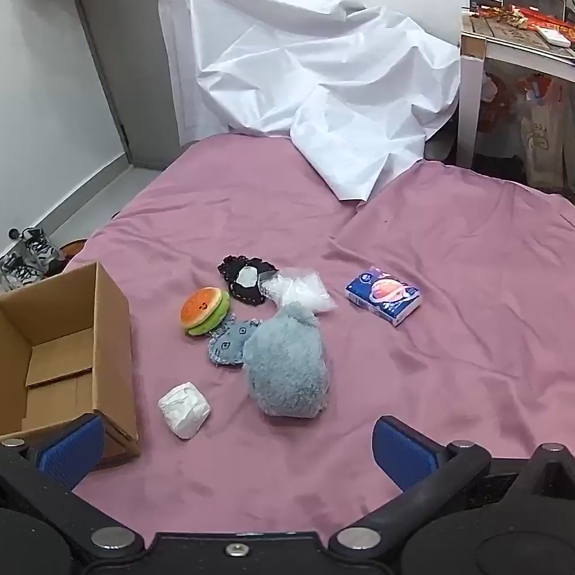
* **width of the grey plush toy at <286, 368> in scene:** 6.5 centimetres
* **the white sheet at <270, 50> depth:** 76.7 centimetres
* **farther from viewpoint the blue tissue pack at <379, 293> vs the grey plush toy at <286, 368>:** The blue tissue pack
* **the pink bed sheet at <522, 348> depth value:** 36.7 centimetres
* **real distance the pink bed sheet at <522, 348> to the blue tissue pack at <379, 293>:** 17.2 centimetres
